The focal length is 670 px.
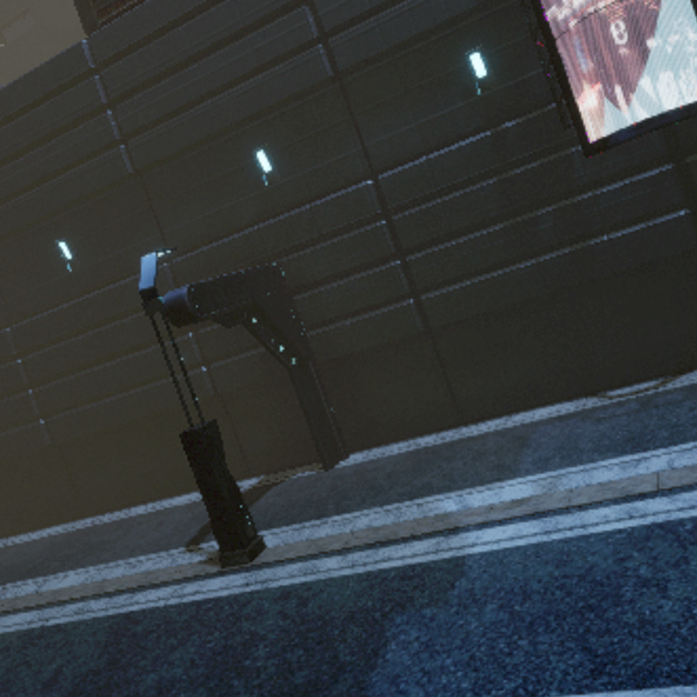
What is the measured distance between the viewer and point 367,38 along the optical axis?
1380 cm

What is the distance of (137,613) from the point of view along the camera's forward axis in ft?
39.7

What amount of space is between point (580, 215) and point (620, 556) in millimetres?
7324

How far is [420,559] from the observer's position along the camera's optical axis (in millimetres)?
9876

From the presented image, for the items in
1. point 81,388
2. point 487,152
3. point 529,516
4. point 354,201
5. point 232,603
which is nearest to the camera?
point 529,516

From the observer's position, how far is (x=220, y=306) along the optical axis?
1369cm

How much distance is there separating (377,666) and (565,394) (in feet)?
26.7

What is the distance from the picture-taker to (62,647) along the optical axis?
12.0 meters

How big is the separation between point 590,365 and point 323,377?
629cm

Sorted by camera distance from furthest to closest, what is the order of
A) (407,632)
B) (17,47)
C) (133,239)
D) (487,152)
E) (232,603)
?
(17,47)
(133,239)
(487,152)
(232,603)
(407,632)

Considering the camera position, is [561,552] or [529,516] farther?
[529,516]

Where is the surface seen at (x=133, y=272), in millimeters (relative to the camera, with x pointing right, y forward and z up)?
(-5635, 18425, 2129)

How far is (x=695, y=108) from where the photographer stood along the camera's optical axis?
35.3ft

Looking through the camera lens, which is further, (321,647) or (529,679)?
(321,647)

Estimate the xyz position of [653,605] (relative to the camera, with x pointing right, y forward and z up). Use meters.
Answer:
(3.08, 6.83, -2.53)

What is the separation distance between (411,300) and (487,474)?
4602 mm

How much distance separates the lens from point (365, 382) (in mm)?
16149

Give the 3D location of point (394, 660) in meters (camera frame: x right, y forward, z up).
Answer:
(0.55, 7.79, -3.34)

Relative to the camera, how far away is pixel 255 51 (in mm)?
14921

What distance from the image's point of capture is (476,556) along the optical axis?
9.26 m

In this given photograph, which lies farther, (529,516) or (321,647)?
(529,516)

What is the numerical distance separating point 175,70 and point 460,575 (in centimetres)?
1322

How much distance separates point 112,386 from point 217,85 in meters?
8.61
